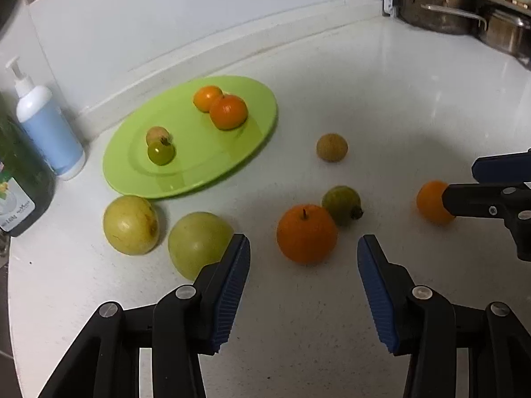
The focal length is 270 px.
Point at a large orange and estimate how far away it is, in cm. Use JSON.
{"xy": [306, 235], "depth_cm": 16.7}
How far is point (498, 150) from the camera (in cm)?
24.5
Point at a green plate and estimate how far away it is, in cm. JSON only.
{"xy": [137, 176], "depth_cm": 24.6}
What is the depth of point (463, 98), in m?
0.32
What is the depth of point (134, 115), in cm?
32.4
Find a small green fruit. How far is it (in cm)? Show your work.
Location: (341, 205)
Edge pixels: (331, 188), (355, 219)
Size in pixels = sqrt((355 - 331)**2 + (219 - 188)**2) = 39 px
Physical size ~ 2.9 cm
Distance from the camera = focal length * physical size / size in pixels = 270 * 2.9 / 39 = 20.1 cm
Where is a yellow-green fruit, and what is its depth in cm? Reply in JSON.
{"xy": [130, 223], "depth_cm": 17.4}
